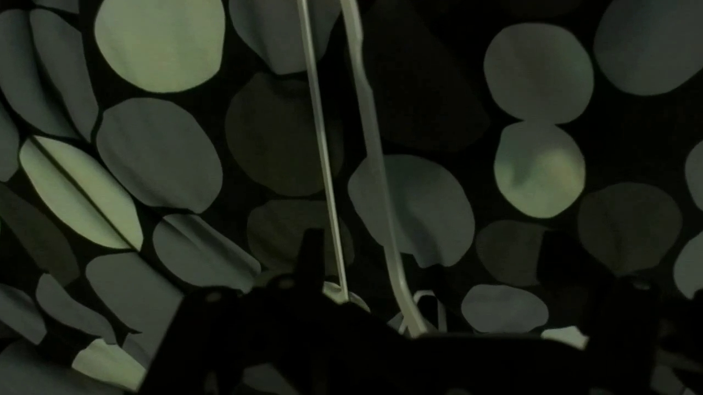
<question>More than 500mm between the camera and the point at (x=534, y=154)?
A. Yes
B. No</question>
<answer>B</answer>
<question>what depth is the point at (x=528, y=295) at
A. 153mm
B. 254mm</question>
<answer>B</answer>
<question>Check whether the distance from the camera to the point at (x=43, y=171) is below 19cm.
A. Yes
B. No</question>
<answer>B</answer>
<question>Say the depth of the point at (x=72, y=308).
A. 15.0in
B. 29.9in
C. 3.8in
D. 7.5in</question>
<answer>A</answer>
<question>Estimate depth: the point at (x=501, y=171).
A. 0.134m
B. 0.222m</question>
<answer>B</answer>
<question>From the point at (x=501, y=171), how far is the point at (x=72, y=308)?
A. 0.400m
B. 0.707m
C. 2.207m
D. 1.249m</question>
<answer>A</answer>
